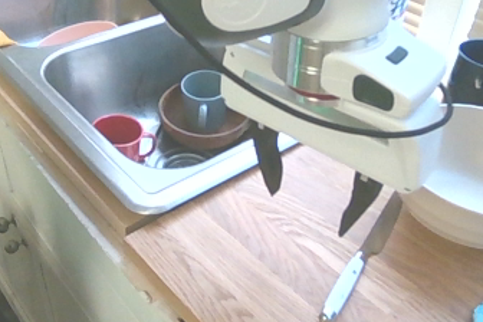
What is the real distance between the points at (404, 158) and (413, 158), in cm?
0.9
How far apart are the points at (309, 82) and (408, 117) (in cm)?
7.3
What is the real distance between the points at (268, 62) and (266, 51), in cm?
1.0
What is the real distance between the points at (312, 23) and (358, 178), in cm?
15.6
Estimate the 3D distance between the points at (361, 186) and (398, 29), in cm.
13.5
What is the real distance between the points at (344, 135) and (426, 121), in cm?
6.8
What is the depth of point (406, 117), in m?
0.390
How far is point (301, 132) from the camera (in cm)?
49.0
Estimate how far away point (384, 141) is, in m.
0.430
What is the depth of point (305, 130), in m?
0.485
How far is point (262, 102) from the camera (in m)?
0.507
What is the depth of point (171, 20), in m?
0.361
